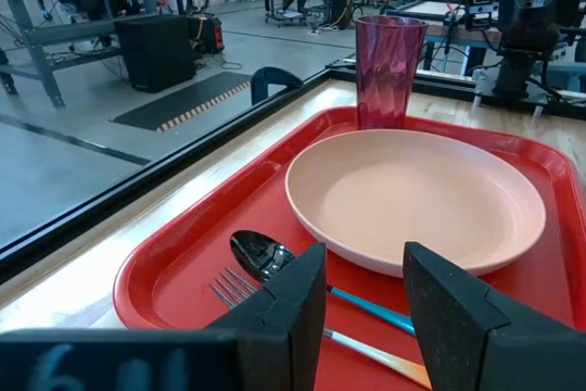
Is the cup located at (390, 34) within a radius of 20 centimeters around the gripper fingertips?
No.
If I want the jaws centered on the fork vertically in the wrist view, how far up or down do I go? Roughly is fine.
Down 11 centimeters.
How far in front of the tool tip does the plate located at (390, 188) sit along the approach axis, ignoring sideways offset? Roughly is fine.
28 centimeters.
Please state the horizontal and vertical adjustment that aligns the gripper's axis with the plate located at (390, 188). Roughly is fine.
Right 5 centimeters / down 7 centimeters.
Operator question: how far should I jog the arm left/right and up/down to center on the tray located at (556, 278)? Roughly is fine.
Right 18 centimeters / down 11 centimeters.
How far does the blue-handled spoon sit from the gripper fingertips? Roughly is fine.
18 centimeters.
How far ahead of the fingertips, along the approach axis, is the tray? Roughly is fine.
16 centimeters.
